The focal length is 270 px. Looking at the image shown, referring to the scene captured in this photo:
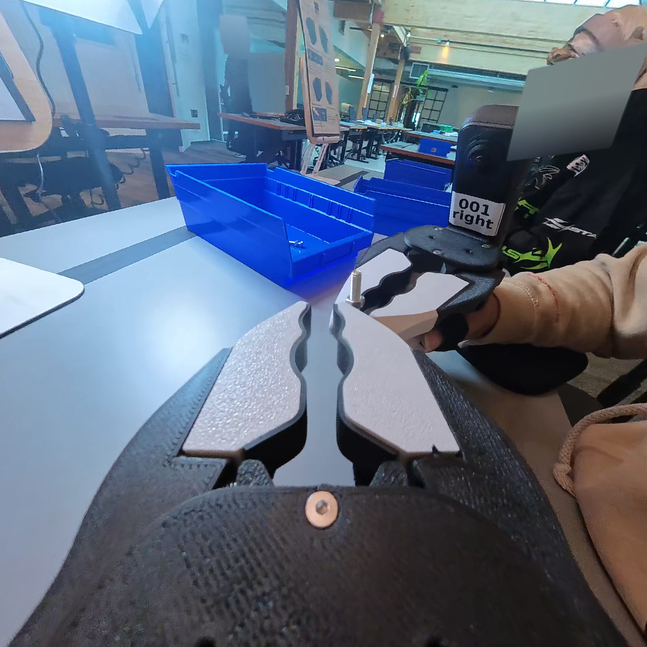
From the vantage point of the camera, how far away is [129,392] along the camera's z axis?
0.231 meters

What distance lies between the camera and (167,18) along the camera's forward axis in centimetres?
402.9

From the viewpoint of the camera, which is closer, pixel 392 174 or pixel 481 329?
pixel 481 329

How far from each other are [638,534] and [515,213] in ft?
2.959

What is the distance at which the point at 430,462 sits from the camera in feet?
0.202

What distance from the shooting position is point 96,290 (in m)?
0.329

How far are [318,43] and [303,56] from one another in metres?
0.135

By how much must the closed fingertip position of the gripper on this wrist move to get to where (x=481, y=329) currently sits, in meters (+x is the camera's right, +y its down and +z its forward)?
(0.155, 0.014, 0.121)

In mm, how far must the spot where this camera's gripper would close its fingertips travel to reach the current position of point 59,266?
411

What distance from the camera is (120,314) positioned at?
30.3cm

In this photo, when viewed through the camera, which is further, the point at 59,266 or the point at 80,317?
the point at 59,266

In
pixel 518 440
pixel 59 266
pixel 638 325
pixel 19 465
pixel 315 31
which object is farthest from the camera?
pixel 315 31

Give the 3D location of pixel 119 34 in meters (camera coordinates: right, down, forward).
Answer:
(-2.563, -3.632, 3.416)

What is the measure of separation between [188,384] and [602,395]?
2.836 feet

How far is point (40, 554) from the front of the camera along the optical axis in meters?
0.148

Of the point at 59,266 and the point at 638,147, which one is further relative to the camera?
the point at 638,147

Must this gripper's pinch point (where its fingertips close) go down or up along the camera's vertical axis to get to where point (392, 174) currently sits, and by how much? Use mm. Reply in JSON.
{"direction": "up", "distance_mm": 691}

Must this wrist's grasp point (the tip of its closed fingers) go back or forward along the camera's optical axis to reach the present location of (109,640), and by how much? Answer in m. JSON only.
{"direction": "back", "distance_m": 0.108}

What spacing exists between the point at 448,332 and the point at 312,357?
0.491ft

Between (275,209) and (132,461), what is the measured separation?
0.611 meters

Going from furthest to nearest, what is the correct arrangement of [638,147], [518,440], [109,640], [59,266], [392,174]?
1. [392,174]
2. [638,147]
3. [59,266]
4. [518,440]
5. [109,640]

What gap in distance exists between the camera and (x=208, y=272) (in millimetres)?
398

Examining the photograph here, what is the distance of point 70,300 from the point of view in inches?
12.06

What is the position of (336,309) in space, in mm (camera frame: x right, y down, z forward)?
(6, -6, 121)

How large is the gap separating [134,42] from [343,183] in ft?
15.167

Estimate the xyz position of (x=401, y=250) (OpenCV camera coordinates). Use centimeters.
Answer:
(6.1, -5.7, 21.2)

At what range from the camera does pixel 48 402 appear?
214 mm
